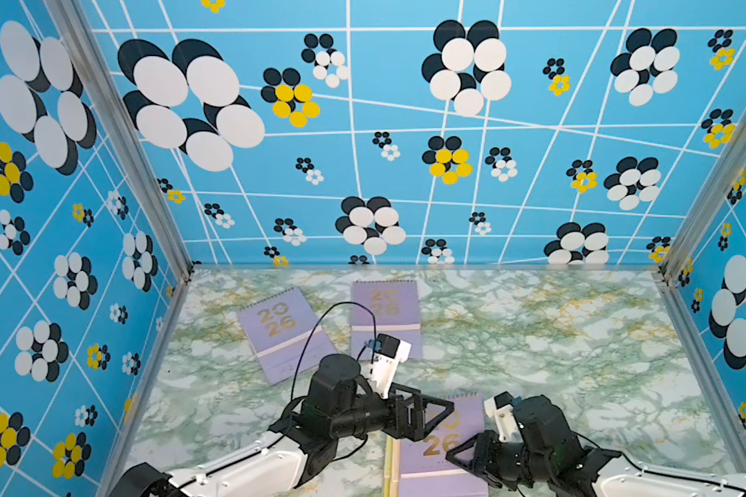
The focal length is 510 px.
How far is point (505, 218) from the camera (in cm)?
117.3
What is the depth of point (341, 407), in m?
0.688
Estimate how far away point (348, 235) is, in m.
1.206
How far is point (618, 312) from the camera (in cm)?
114.1
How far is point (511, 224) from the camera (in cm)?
117.2
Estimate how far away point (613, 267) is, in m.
1.253
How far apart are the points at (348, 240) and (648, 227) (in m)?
0.697
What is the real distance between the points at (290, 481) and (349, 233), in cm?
70.2
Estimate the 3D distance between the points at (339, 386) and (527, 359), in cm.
53.3
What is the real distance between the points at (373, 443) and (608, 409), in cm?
45.9
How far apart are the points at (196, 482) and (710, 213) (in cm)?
113.1
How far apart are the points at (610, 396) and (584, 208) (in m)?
0.418
